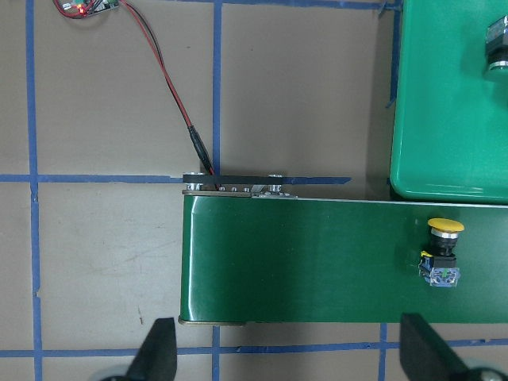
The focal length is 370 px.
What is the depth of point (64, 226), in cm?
48.9
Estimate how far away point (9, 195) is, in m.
0.481
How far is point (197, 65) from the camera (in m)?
0.488
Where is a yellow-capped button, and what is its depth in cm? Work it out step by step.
Location: (441, 224)
Edge pixels: (428, 222), (464, 229)
Span in pixels = √((464 - 428)² + (229 - 222)²) = 37 px
Actual span ≈ 4.2 cm
Depth = focal length × actual span / span in pixels = 370 × 4.2 / 37 = 42.0 cm
